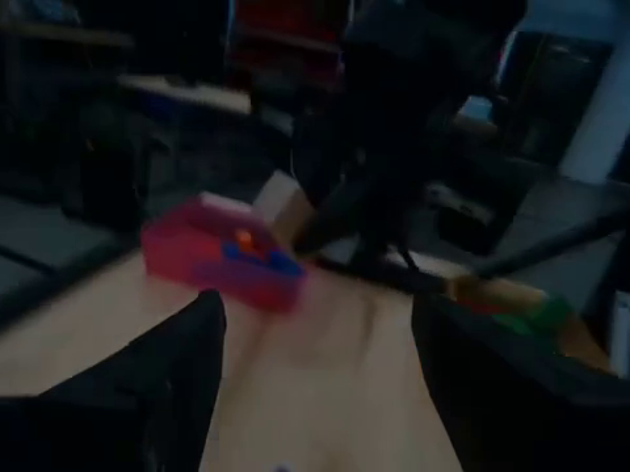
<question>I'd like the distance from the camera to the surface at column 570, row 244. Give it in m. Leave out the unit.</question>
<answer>0.649</answer>
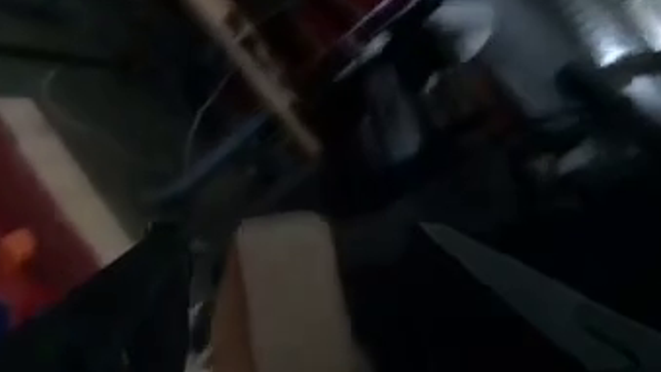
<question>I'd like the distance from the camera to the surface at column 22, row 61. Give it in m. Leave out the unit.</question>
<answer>2.565</answer>
